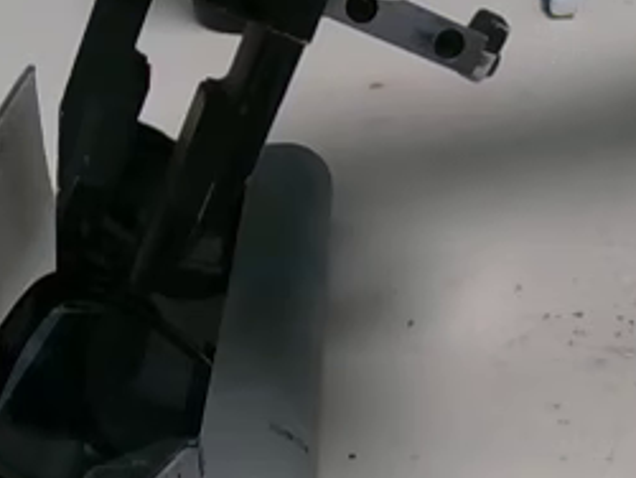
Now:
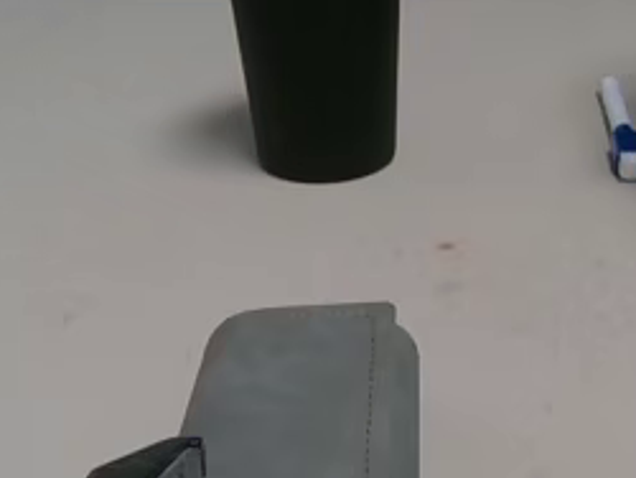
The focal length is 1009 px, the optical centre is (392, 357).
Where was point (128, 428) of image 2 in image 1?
hidden
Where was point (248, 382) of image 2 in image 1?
hidden
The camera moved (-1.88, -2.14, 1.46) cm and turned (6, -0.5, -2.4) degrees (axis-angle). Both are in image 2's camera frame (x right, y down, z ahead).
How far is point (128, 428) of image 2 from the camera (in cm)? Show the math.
Same point in image 1: hidden, so can't triangulate
Estimated depth: about 28.7 cm
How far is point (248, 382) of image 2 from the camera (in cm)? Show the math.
Same point in image 1: hidden, so can't triangulate
Estimated depth: about 25.5 cm
